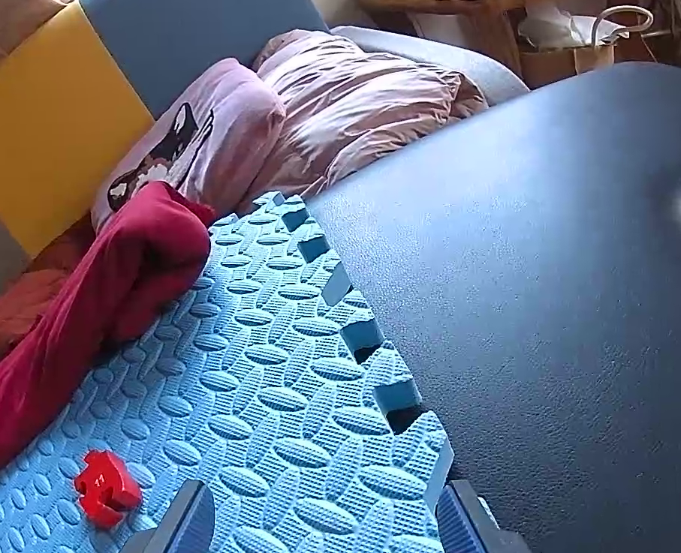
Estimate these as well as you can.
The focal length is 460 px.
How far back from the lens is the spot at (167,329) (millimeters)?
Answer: 305 millimeters.
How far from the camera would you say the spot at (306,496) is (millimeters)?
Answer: 179 millimeters.
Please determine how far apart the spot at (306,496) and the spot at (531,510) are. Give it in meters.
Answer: 0.094 meters.
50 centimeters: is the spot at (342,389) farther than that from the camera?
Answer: No.
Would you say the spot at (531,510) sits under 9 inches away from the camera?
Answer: Yes.
